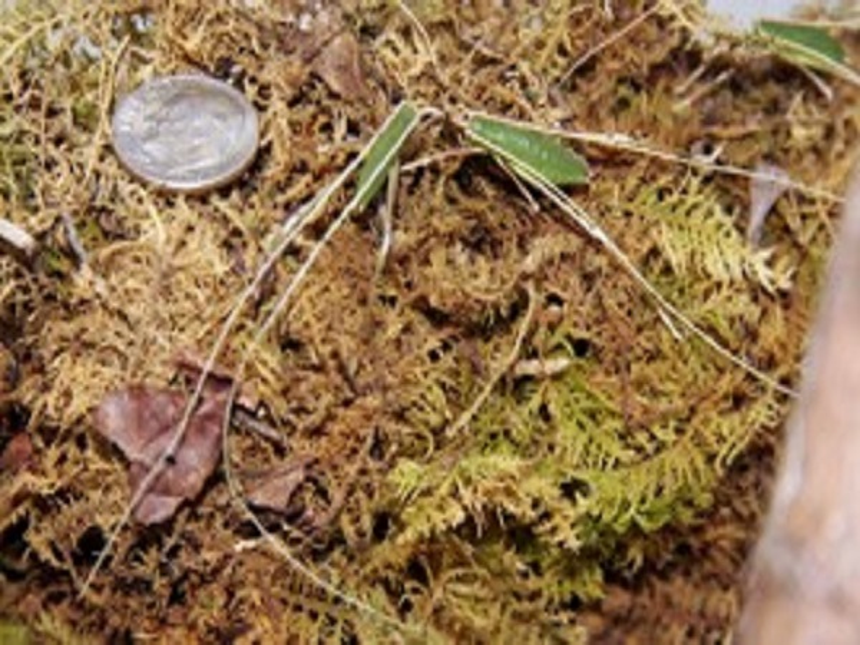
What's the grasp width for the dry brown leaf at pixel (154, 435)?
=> ~0.6 in
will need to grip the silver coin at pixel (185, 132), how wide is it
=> ~0.7 in
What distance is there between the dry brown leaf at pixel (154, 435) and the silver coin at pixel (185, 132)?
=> ~1.5 in
